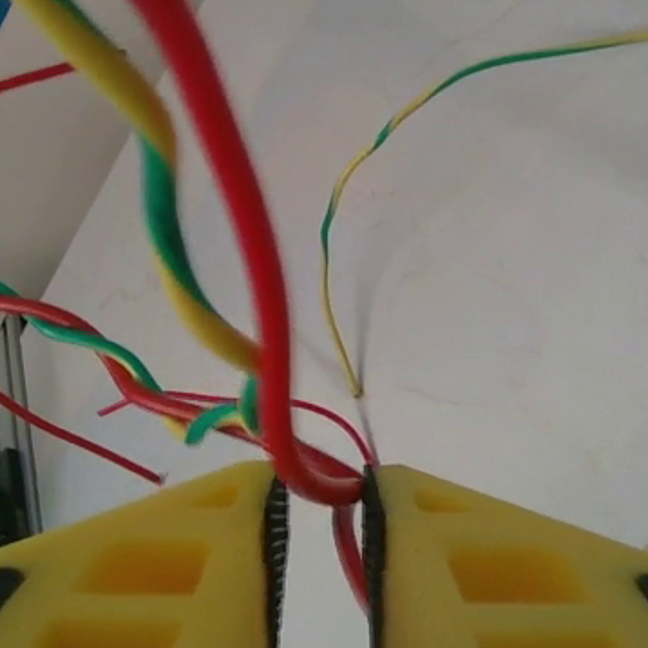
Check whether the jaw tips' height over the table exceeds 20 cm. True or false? False
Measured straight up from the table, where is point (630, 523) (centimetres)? Roughly 0.0 cm
